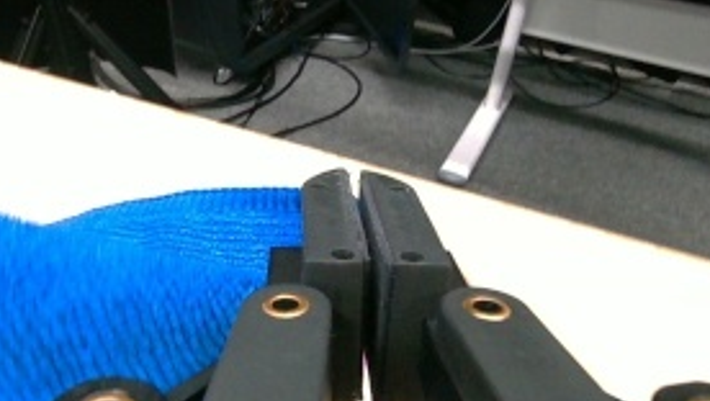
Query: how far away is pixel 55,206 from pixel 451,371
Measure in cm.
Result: 32.6 cm
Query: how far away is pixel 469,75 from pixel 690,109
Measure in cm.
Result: 63.1 cm
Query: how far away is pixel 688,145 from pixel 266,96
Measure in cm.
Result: 115.2 cm
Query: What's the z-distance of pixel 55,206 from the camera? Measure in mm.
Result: 329 mm
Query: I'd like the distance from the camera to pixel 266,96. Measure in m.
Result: 1.611 m
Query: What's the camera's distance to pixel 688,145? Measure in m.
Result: 1.557 m
